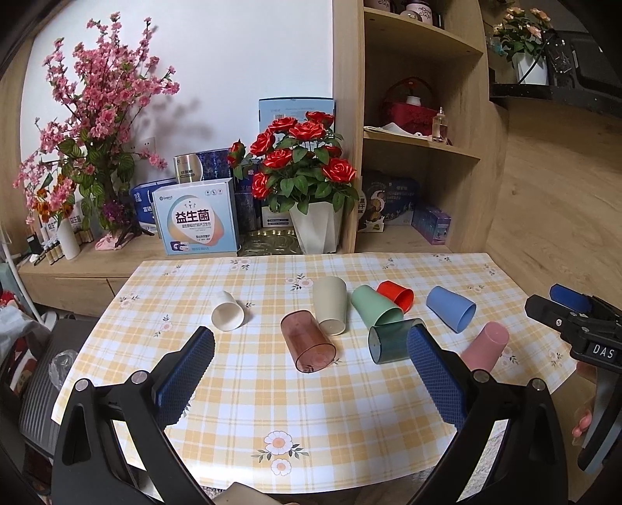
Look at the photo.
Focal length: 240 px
Could you check which is nearer to the camera, pixel (126,247) or the white cup seen at (226,311)? -> white cup seen at (226,311)
Where along the depth axis is the pink cup seen at (486,346), counting from the camera? (in cm) Roughly is fine. Number only. -> 28
How far is the dark teal cup seen at (391,342) from me, looking through this camera? (in cm) Roughly is fine. Number only. -> 35
What depth would a depth sensor at the camera report for the beige cup seen at (331,305)? (in cm) Roughly is fine. Number only. -> 44
